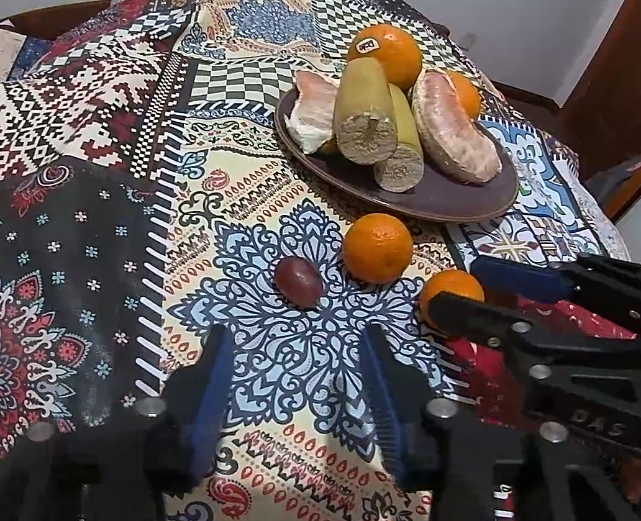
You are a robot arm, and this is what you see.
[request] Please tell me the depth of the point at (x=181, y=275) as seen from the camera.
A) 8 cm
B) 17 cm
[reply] B) 17 cm
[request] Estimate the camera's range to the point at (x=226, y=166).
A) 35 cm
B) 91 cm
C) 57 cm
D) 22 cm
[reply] D) 22 cm
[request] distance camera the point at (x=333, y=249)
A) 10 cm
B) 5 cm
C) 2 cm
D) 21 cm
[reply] D) 21 cm
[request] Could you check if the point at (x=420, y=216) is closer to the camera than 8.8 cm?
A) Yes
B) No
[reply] B) No
